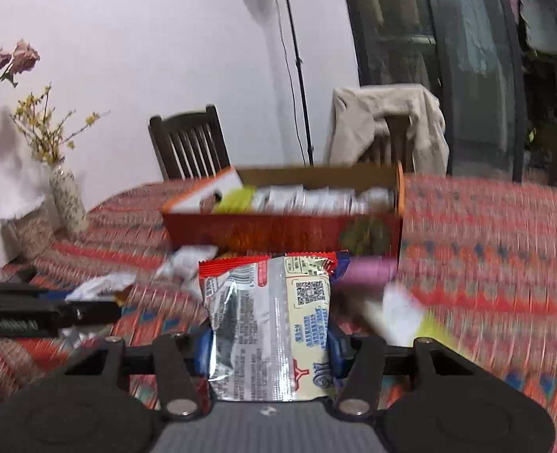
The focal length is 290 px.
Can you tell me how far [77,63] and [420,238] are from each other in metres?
1.00

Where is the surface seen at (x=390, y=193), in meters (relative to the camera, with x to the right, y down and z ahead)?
(0.187, -0.056, 0.462)

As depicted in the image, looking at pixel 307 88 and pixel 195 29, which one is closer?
pixel 195 29

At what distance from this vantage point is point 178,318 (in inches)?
11.15

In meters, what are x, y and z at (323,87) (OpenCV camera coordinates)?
(0.294, -0.916, 1.758)

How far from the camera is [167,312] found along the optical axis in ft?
0.97

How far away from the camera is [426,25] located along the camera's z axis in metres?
1.69

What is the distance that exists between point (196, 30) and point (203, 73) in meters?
0.23

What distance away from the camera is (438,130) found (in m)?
1.06

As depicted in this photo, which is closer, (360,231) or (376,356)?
(376,356)

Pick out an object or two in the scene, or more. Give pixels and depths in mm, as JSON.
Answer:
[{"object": "pink packet", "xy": [367, 273], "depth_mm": 243}, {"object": "beige cloth", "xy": [384, 103], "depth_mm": 1136}, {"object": "red patterned cloth", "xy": [498, 259], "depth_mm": 290}]

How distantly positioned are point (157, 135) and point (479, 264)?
102.4 centimetres

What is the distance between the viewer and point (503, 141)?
6.183 ft

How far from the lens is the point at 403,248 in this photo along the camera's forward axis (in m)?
0.35

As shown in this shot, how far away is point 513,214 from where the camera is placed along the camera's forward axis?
15.32 inches

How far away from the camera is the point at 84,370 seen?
0.212ft

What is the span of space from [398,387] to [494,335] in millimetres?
112

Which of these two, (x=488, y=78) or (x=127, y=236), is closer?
(x=127, y=236)
